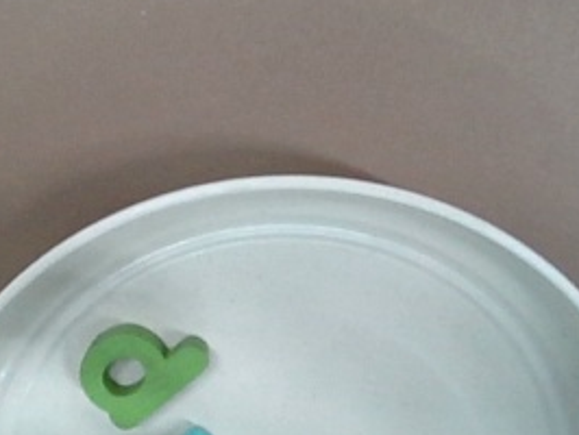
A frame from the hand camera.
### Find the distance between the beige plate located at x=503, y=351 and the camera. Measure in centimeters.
Its depth is about 22.7 centimeters.

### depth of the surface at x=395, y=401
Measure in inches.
Somewhere near 9.2 inches.

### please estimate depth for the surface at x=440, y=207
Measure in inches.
Around 7.9 inches.

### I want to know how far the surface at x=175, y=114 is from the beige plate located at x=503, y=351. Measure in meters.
It comes to 0.107 meters.

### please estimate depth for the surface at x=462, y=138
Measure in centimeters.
About 22.3 centimeters.

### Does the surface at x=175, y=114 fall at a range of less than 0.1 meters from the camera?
no

